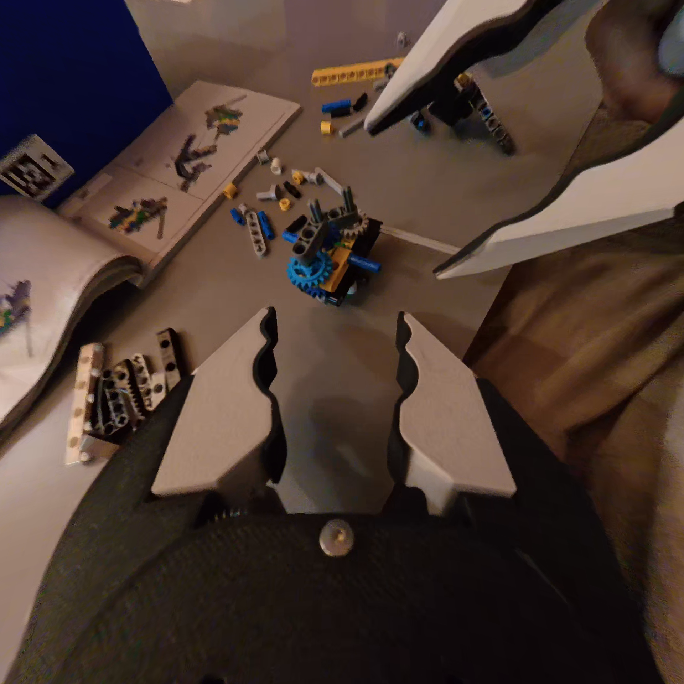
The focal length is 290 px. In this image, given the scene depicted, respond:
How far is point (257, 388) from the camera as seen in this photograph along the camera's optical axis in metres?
0.086

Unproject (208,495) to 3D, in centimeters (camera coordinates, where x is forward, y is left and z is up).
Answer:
(6.0, 2.8, -3.2)

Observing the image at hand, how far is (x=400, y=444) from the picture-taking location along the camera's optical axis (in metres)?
0.075

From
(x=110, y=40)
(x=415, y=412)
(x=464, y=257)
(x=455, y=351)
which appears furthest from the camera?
(x=110, y=40)

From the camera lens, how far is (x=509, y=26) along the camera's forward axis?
0.260 feet

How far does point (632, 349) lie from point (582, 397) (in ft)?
0.113

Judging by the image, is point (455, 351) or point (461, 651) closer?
point (461, 651)

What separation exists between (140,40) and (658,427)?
16.13 inches

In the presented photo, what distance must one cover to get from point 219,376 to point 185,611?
59 mm

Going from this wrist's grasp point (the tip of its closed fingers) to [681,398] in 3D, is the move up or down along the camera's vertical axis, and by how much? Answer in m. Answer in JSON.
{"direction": "down", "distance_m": 0.037}

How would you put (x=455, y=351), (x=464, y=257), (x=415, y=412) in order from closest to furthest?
(x=415, y=412) → (x=464, y=257) → (x=455, y=351)

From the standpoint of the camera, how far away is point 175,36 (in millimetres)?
326

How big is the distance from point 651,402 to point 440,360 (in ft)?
0.329

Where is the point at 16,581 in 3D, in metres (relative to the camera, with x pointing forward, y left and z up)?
(0.138, 0.157, -0.116)

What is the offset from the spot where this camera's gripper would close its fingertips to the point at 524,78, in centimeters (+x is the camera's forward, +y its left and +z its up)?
(6.1, -13.6, 18.2)

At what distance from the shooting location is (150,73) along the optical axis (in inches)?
9.59

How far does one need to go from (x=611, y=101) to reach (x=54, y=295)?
0.300 metres

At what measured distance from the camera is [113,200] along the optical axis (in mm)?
228

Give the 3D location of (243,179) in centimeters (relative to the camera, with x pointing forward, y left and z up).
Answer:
(22.1, 7.5, 12.5)

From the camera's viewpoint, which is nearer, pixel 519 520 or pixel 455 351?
pixel 519 520

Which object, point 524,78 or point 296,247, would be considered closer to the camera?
point 296,247

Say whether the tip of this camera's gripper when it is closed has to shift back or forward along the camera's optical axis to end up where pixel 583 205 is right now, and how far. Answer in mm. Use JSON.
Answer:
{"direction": "back", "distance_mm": 69}

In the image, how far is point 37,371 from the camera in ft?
0.556

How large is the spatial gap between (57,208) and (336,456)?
0.973ft

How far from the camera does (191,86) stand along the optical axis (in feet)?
0.901

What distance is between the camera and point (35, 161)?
21.1cm

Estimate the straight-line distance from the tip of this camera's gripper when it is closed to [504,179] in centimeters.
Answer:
14.0
